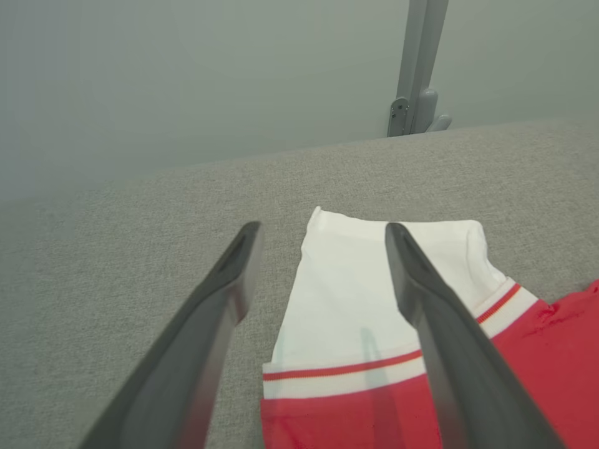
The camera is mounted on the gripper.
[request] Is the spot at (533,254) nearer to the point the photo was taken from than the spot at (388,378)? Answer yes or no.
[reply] No
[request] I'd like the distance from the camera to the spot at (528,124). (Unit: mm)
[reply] ~316mm
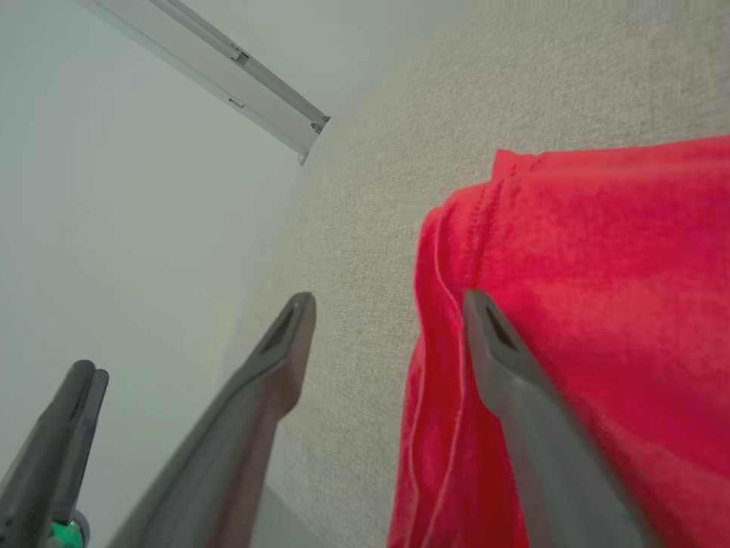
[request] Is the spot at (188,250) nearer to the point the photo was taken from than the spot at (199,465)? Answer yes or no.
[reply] No
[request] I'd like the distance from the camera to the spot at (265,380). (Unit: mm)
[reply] ~80mm
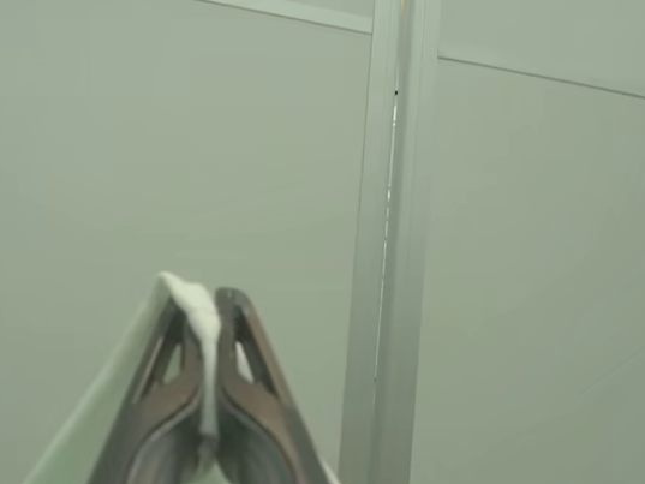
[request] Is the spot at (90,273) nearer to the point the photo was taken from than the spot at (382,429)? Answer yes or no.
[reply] Yes
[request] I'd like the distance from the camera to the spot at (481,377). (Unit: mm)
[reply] ~575mm
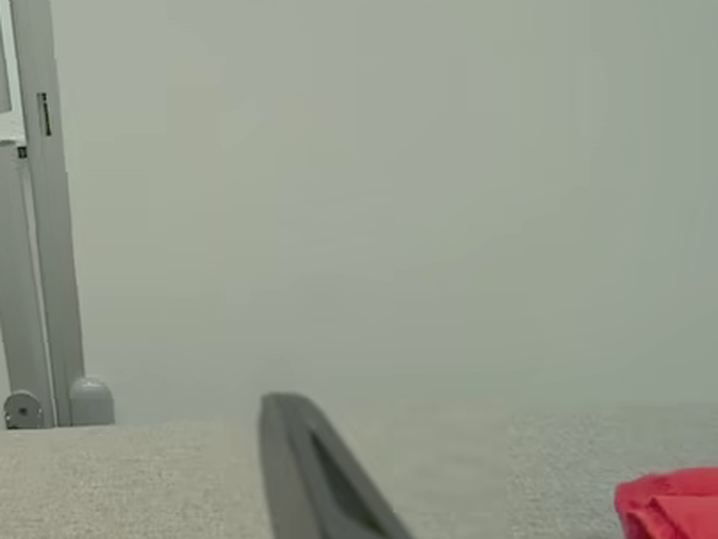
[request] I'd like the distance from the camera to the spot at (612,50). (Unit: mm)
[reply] ~779mm
